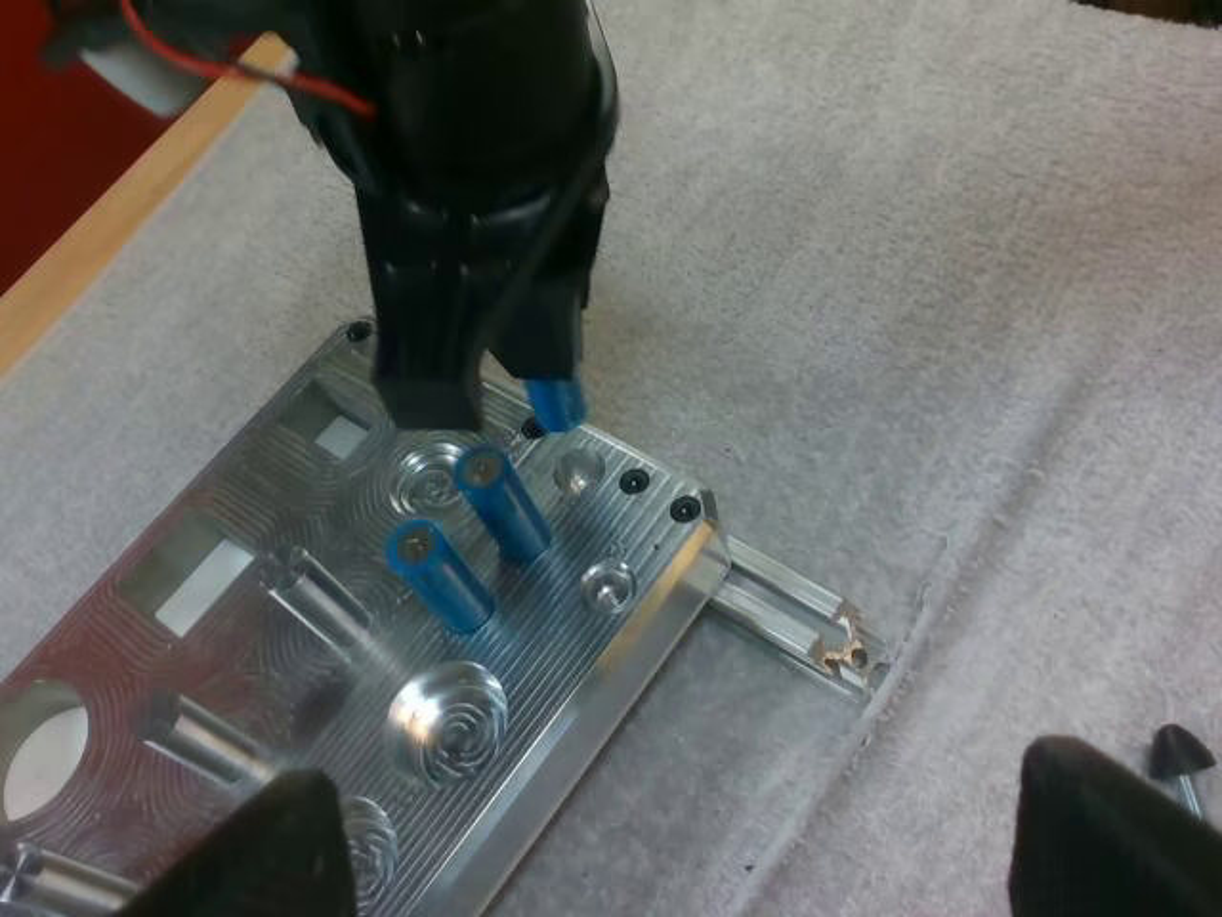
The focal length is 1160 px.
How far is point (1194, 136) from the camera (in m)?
0.492
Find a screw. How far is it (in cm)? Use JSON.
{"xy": [634, 478], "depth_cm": 39.9}
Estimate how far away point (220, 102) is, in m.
0.663
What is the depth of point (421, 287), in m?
0.274
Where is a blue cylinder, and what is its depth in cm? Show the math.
Position in the image: (422, 554)
Endpoints: (419, 595), (460, 558)
Apparent size = √((460 - 419)² + (595 - 558)²) = 55 px
Physical size ≈ 1.7 cm
Distance from the camera = focal length · physical size / apparent size = 1160 · 1.7 / 55 = 35.9 cm
